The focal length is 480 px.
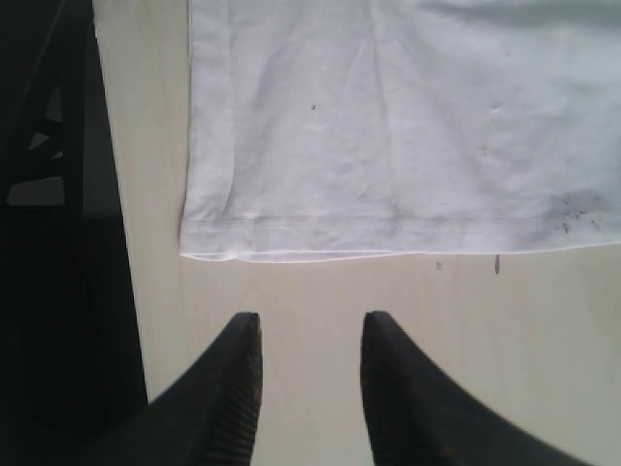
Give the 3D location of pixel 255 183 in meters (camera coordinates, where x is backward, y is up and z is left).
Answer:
(-0.297, 0.019, 0.033)

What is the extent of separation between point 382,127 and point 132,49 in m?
0.174

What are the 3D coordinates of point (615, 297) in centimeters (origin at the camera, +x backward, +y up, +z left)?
(-26.8, -4.6, -17.0)

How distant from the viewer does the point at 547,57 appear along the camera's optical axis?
0.290 metres

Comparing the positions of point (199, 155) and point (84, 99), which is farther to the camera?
point (84, 99)

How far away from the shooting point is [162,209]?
0.994ft

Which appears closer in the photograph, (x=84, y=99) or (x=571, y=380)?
(x=571, y=380)

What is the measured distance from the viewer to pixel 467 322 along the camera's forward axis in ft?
0.898

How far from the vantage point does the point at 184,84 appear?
0.313 metres

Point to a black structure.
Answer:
[49, 243]

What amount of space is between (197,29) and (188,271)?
15.8 centimetres

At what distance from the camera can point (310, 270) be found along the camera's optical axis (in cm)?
28.7

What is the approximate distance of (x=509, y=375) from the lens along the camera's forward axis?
26.8 centimetres

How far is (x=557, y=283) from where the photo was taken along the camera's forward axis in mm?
272

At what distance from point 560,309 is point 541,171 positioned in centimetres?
7.9

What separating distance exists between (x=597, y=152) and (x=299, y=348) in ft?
0.677

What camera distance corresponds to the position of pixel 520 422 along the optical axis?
26.4 cm

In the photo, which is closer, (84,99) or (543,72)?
(543,72)
